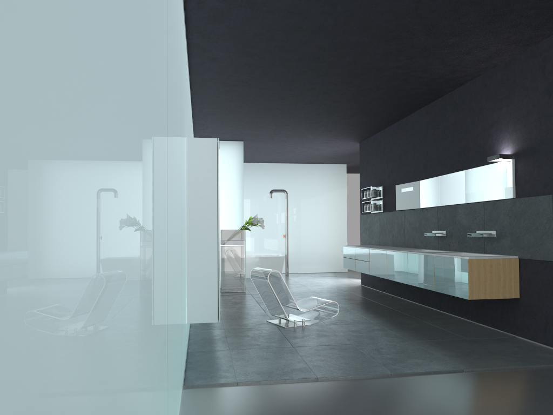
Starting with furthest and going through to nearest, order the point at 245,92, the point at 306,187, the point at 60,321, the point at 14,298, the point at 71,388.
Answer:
the point at 306,187, the point at 245,92, the point at 71,388, the point at 60,321, the point at 14,298

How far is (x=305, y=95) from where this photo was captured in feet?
27.2

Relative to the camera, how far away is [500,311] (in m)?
6.80

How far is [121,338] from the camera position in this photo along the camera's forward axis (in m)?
1.06

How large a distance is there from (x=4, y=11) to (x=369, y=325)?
7.32 m

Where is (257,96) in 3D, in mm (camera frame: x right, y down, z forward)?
(-334, -2108, 8349)

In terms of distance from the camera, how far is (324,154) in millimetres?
14738

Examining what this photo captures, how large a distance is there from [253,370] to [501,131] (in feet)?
15.7

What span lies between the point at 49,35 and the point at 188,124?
6.74 metres

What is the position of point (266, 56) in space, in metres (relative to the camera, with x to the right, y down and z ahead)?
(-0.13, -2.16, 6.42)

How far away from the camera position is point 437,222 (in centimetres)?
859

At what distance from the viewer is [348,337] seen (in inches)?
255

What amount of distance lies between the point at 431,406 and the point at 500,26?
169 inches

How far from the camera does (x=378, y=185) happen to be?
11.4 m

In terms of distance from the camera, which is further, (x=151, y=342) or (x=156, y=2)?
(x=156, y=2)

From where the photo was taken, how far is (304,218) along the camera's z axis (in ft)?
54.0

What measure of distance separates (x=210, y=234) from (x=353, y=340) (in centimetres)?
236

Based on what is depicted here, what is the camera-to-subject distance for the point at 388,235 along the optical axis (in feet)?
35.6

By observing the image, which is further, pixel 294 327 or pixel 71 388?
pixel 294 327

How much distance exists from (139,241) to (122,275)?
31cm

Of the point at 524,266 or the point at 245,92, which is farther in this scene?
the point at 245,92

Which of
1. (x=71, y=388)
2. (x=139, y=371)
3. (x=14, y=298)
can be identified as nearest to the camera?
(x=14, y=298)

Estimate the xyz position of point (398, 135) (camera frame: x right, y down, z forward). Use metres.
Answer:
(2.62, -1.78, 10.31)
